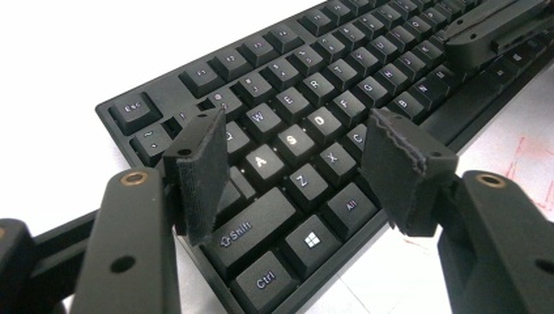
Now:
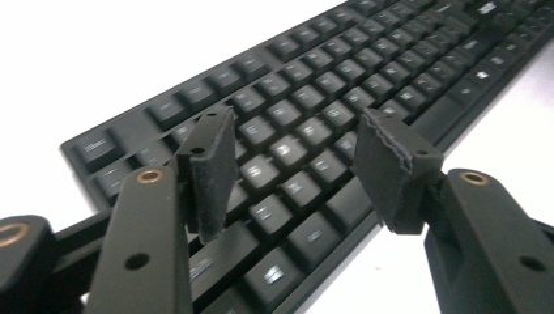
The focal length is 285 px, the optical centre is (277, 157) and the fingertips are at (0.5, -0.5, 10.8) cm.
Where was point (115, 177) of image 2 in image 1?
[152, 140]
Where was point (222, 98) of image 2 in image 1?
[256, 68]
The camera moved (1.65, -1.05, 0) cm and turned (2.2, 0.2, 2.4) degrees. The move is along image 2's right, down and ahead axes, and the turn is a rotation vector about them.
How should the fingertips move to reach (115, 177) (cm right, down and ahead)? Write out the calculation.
In image 1: (152, 140)
Lens distortion: small
Without the rotation = (152, 140) rotated by (-2.2, -0.2, -2.4) degrees = (151, 156)
Disparity in x = 151 − 115 = 36 px
Pixels from centre = 151 − 277 = -126 px
Depth = (focal length × move right − pixels from centre × move ahead) / disparity = (285 × 1.65 − (-126) × 0) / 36 = (470.25 − 0) / 36 = 470.25 / 36 = 13.1 cm
Right of the camera = (x − centre x) × depth / focal length = (115 − 277) × 13.1 / 285 = -7.4 cm
Down from the camera = (y − centre y) × depth / focal length = (177 − 157) × 13.1 / 285 = 0.9 cm
Offset = (right, down, depth) − fingertips = (-7.4, 0.9, 13.1) − (0.5, -0.5, 10.8) = (-7.9, 1.4, 2.3) cm
Between the fingers? no
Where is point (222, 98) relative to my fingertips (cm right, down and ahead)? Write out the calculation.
In image 1: (256, 68)
Lens distortion: small
Without the rotation = (256, 68) rotated by (-2.2, -0.2, -2.4) degrees = (252, 81)
Disparity in x = 252 − 222 = 30 px
Pixels from centre = 252 − 277 = -25 px
Depth = (focal length × move right − pixels from centre × move ahead) / disparity = (285 × 1.65 − (-25) × 0) / 30 = (470.25 − 0) / 30 = 470.25 / 30 = 15.7 cm
Right of the camera = (x − centre x) × depth / focal length = (222 − 277) × 15.7 / 285 = -3.0 cm
Down from the camera = (y − centre y) × depth / focal length = (98 − 157) × 15.7 / 285 = -3.3 cm
Offset = (right, down, depth) − fingertips = (-3.0, -3.3, 15.7) − (0.5, -0.5, 10.8) = (-3.5, -2.8, 4.9) cm
Between the fingers? no
